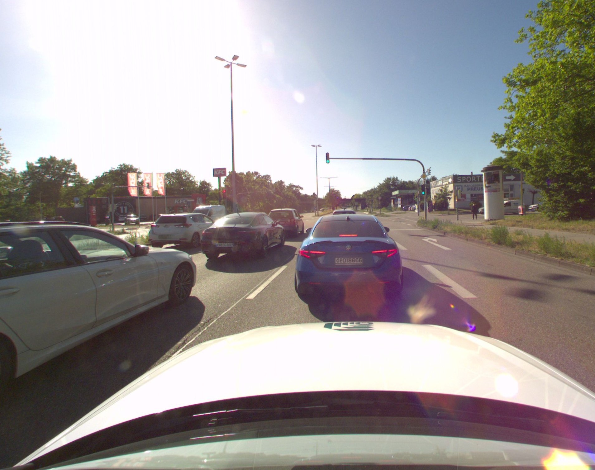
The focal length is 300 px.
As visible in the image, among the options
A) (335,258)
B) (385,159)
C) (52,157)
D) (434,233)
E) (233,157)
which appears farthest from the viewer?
(52,157)

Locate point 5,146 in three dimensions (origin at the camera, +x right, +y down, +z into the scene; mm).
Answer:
(-20814, -6483, 25115)

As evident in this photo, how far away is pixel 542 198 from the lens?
14.5 metres

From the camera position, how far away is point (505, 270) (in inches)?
264

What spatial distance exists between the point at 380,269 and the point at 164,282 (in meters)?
3.23

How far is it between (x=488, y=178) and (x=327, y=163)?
40.5 ft

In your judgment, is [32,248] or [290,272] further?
[290,272]

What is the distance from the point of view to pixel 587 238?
30.9 feet

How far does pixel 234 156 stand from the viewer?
1055 inches

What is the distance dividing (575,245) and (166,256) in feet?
34.9

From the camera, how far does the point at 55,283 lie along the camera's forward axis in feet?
10.9

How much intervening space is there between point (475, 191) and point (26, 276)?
193ft

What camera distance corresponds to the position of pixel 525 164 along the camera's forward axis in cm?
1509

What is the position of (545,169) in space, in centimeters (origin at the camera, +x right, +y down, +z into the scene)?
(1275, -326, 1351)

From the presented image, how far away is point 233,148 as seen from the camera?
1051 inches

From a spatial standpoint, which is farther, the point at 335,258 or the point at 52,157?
the point at 52,157

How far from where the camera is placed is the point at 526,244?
8852 mm

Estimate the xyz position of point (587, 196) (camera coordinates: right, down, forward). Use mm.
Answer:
(14086, -1789, 12574)

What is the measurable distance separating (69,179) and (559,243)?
346ft

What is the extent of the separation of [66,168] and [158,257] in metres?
101

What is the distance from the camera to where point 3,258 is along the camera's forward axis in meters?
3.10

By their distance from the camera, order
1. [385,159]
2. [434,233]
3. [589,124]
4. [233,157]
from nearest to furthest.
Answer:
[589,124] → [434,233] → [385,159] → [233,157]

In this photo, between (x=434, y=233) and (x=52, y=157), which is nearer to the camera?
(x=434, y=233)
